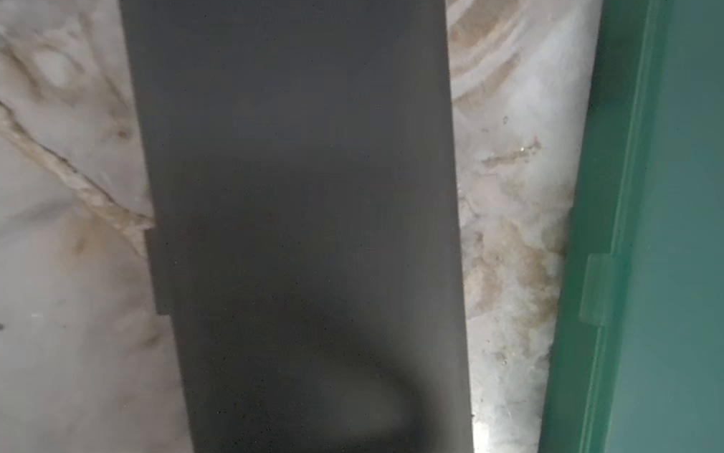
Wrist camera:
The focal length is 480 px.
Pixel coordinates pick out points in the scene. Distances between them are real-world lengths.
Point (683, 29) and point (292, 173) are 9.9 cm apart.
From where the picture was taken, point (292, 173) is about 10.4 cm away.
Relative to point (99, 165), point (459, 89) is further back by 2.6 cm.
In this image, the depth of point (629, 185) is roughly 12.6 cm.
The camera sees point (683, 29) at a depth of 12.8 cm.
